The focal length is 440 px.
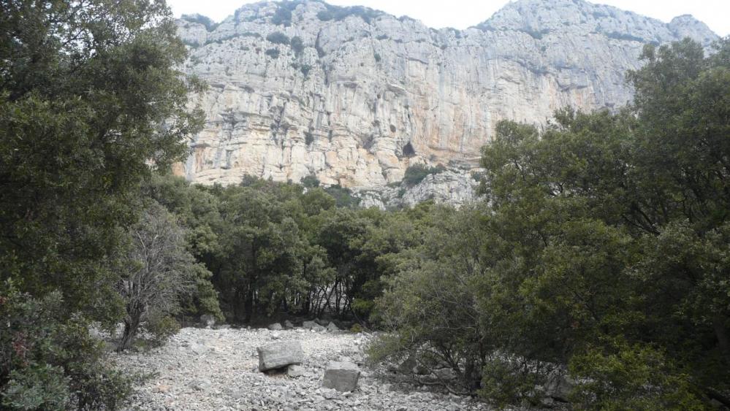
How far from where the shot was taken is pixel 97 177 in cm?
738

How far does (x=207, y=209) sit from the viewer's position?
2977cm

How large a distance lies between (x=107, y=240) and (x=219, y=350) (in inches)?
400

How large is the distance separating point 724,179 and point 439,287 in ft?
23.8

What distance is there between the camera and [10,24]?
721cm

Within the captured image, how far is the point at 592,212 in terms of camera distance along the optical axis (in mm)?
9922

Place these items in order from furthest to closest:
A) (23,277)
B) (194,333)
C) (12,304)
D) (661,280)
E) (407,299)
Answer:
(194,333) → (407,299) → (661,280) → (23,277) → (12,304)

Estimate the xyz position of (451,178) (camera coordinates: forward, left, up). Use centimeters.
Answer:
(7288, -1426, 443)

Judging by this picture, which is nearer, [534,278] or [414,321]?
[534,278]

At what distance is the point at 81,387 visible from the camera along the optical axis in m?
6.87

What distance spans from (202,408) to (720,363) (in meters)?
10.9

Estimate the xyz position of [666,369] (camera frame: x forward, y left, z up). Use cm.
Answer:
(827, -562, -306)

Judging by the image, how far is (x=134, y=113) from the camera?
334 inches

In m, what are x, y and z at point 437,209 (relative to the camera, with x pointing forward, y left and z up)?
(18.11, -2.95, -0.18)

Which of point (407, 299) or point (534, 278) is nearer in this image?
point (534, 278)

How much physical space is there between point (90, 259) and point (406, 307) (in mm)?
8003

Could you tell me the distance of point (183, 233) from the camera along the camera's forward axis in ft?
52.8

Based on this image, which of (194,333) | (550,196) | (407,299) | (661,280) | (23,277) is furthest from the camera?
(194,333)

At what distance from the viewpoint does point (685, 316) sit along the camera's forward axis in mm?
7676

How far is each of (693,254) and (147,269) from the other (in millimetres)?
14242

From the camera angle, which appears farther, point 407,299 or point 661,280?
point 407,299

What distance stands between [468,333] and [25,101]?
36.0 ft

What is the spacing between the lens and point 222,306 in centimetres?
3002
